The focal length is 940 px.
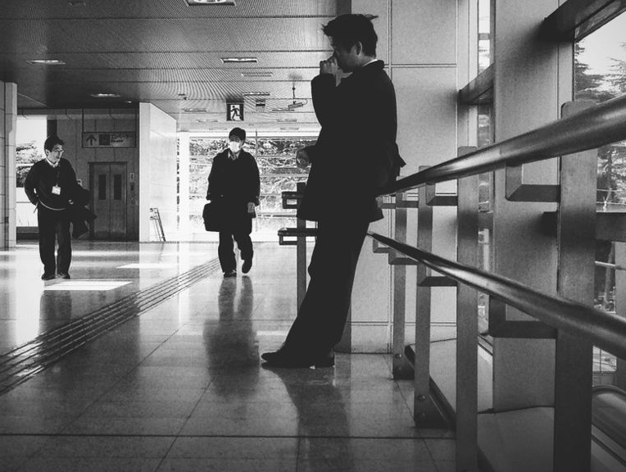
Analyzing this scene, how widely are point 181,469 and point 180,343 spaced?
2.85m

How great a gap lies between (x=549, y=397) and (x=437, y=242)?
7.32 feet

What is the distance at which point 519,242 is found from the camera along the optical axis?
395cm

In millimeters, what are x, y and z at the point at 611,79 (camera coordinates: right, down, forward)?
(1010, -531, 3283)

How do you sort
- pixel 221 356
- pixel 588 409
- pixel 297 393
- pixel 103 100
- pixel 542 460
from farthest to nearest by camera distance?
1. pixel 103 100
2. pixel 221 356
3. pixel 297 393
4. pixel 542 460
5. pixel 588 409

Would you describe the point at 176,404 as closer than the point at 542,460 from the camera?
No

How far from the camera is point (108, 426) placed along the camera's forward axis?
11.6ft

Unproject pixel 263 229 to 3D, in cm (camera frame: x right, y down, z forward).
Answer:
(-186, -26, 3515)

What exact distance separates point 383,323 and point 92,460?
120 inches

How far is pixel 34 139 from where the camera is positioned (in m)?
30.6

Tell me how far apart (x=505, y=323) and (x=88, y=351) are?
3723 mm

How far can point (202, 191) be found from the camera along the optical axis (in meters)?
34.5

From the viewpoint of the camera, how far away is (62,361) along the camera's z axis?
198 inches

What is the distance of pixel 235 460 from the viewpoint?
310 centimetres

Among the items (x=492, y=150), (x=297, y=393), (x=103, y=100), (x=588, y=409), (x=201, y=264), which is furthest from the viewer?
(x=103, y=100)

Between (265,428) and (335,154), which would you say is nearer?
(265,428)

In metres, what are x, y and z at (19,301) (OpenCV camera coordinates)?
(-2.63, 0.59, 8.28)

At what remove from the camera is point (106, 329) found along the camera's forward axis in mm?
6387

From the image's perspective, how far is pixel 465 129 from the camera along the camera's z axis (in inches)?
235

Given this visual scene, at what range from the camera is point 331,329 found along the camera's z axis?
4526mm

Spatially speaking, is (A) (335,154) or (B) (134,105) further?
(B) (134,105)

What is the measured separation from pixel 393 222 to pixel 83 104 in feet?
68.3

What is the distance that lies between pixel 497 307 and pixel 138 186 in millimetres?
25916
